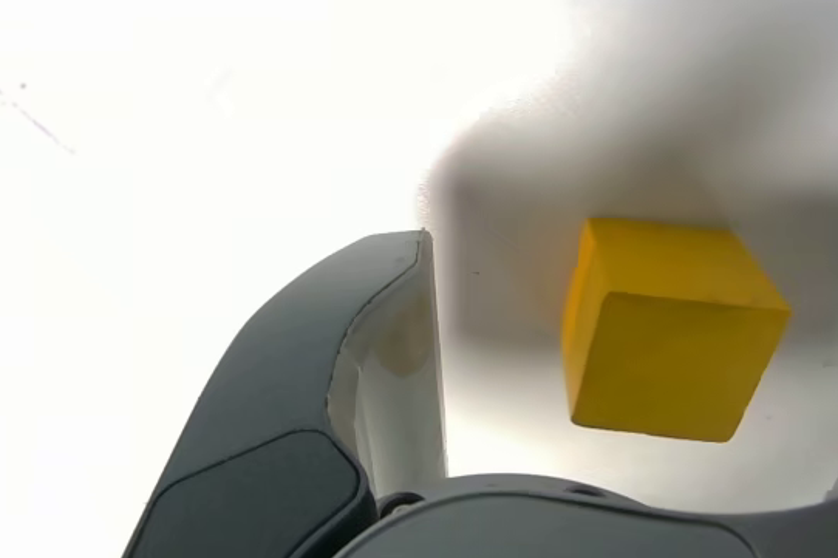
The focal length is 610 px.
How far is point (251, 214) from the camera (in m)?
0.176
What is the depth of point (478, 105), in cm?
15.2
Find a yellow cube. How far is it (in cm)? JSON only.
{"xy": [670, 326], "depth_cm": 13.4}
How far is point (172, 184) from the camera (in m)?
0.174
